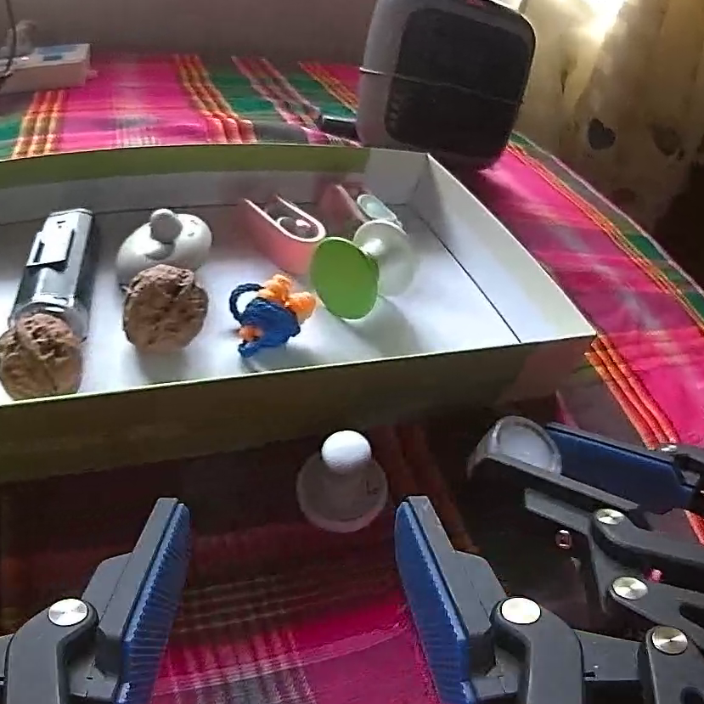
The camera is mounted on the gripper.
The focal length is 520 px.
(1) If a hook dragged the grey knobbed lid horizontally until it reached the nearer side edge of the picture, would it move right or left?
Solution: left
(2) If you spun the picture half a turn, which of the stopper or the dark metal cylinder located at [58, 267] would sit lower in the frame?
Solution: the dark metal cylinder
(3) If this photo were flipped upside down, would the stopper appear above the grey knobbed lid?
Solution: yes
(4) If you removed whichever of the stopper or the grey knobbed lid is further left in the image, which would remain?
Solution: the stopper
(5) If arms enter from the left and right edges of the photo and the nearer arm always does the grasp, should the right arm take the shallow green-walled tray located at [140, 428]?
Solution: no
